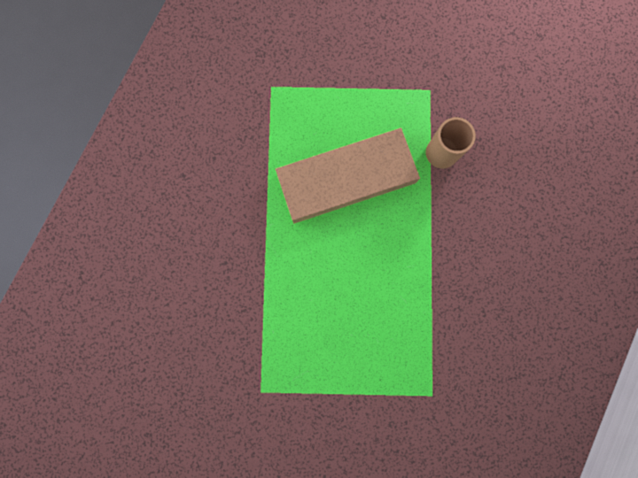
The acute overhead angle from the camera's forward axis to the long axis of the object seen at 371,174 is 71 deg.
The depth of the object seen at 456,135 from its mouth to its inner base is 3 inches.
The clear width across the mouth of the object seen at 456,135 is 2 inches.
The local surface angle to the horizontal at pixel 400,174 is 0 deg.
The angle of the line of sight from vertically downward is 7 deg.
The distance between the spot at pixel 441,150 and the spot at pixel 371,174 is 5 inches.
